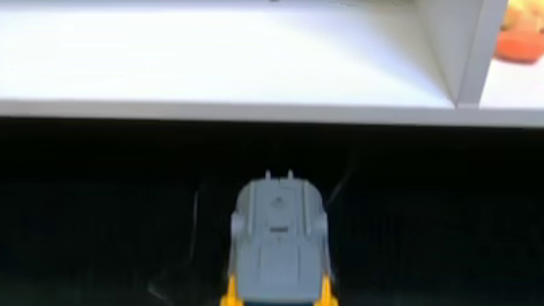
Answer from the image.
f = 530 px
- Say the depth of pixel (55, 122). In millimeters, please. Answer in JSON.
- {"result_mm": 459}
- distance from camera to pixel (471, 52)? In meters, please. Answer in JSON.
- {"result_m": 0.288}
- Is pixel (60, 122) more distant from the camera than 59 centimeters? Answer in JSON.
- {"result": false}
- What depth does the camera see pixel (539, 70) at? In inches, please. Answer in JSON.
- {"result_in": 13.2}
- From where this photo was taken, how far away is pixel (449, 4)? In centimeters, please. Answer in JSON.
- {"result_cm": 33.3}
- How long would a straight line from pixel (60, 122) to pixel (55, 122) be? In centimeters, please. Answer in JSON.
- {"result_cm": 0.4}
